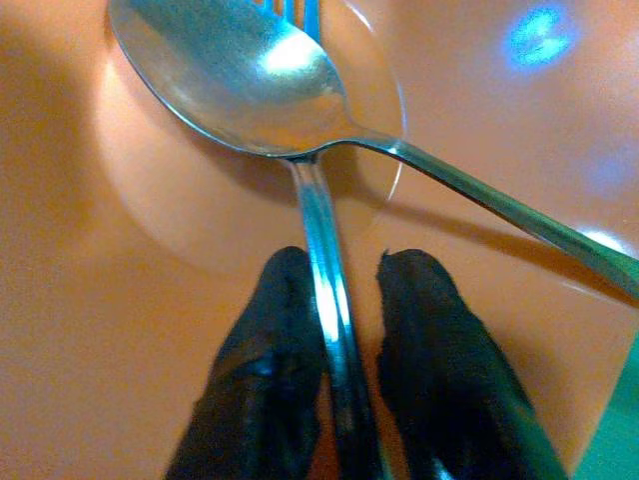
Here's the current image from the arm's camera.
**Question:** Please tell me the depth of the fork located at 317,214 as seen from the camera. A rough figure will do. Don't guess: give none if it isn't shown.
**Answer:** about 96 mm

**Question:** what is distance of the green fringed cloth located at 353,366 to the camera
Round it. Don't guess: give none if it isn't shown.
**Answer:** none

